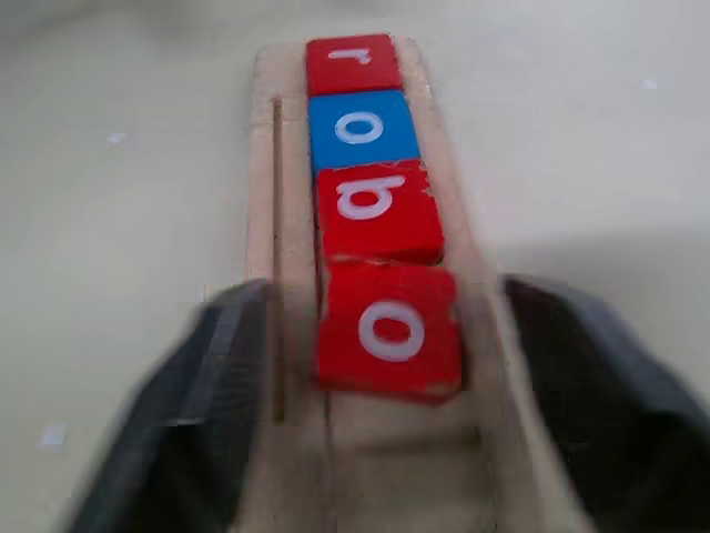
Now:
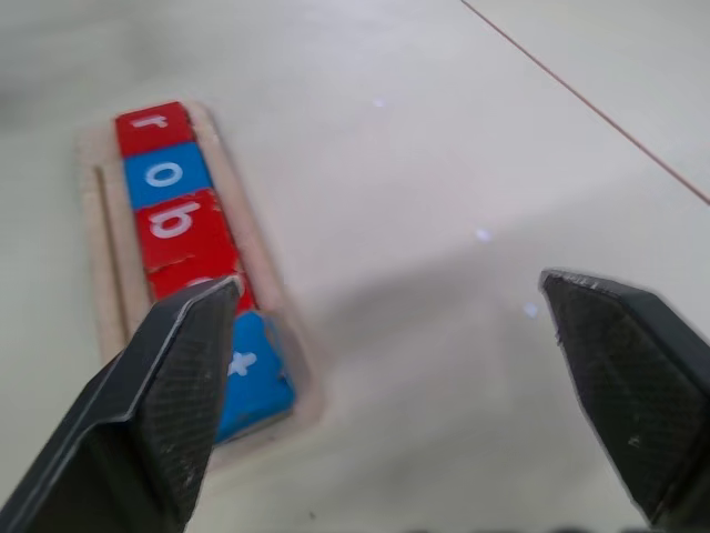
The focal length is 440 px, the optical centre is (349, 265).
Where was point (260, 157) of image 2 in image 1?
[480, 127]
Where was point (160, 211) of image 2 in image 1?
[350, 178]
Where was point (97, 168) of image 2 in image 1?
[275, 99]
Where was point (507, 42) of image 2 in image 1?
out of view
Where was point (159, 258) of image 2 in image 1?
[343, 244]
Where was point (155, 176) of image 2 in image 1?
[348, 126]
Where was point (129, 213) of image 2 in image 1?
[305, 165]
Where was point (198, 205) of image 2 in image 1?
[401, 181]
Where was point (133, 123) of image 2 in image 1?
[328, 52]
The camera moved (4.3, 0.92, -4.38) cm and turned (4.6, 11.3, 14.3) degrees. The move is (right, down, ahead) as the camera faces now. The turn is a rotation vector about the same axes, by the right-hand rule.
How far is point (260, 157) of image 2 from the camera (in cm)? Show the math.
Match in image 1: (480, 127)
Lens distortion: small
Corrected for the turn = (480, 127) rotated by (-4.6, -11.3, -14.3) degrees = (357, 152)
Parallax in x = 357 - 260 = 97 px
Pixels from centre = 357 - 349 = 8 px
Depth = (focal length · move right - pixels from centre · move ahead) / parallax = (440 · 4.3 - 8 · (-4.38)) / 97 = (1892 - (-35.04)) / 97 = 1927.04 / 97 = 19.9 cm
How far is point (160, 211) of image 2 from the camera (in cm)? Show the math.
Match in image 1: (350, 178)
Lens distortion: small
Corrected for the turn = (350, 178) rotated by (-4.6, -11.3, -14.3) degrees = (246, 226)
Parallax in x = 246 - 160 = 86 px
Pixels from centre = 246 - 349 = -103 px
Depth = (focal length · move right - pixels from centre · move ahead) / parallax = (440 · 4.3 - (-103) · (-4.38)) / 86 = (1892 - 451.14) / 86 = 1440.86 / 86 = 16.8 cm
